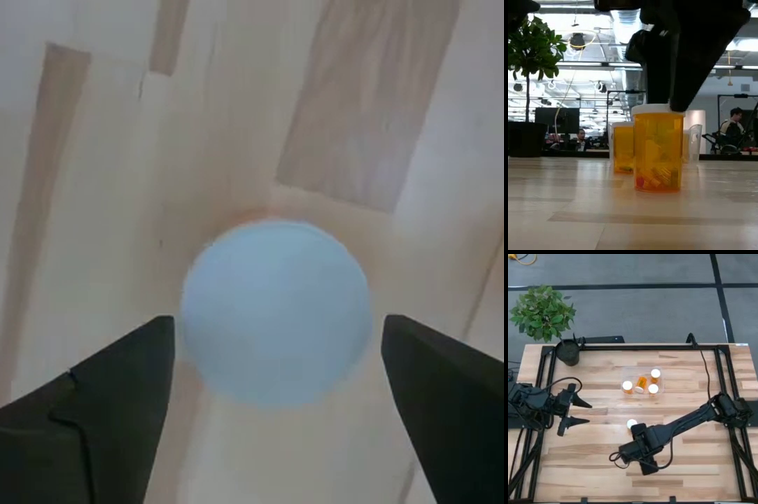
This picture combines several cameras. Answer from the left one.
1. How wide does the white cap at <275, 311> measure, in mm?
44 mm
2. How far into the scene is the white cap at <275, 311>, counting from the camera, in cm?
10.5 cm
